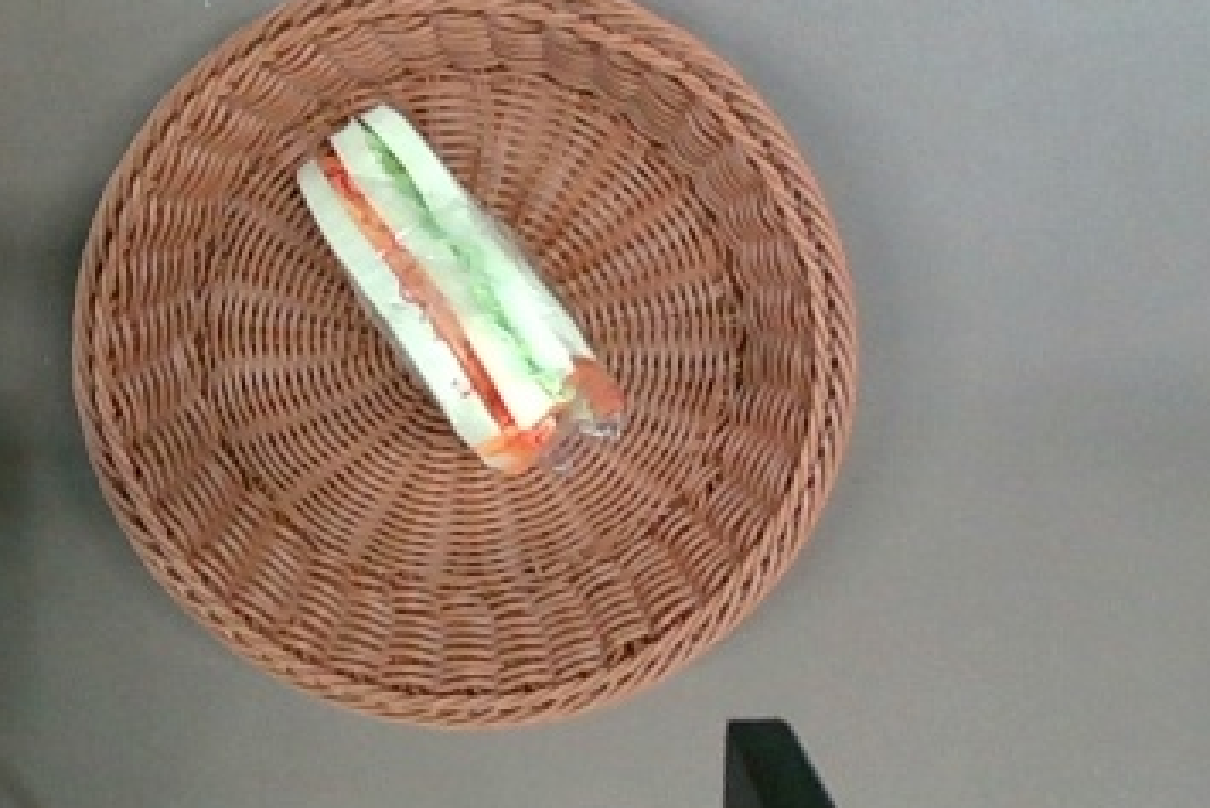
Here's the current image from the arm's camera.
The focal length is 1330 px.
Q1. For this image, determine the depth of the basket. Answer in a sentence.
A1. The distance between the lens and the basket is 53.3 centimetres.

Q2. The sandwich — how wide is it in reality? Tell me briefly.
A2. In reality, the sandwich is 5.0 centimetres wide.

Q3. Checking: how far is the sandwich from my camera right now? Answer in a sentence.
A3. The distance between the lens and the sandwich is 44.0 centimetres.

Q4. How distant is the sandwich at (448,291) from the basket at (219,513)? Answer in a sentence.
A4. The basket and the sandwich sit about 16.2 centimetres from each other.

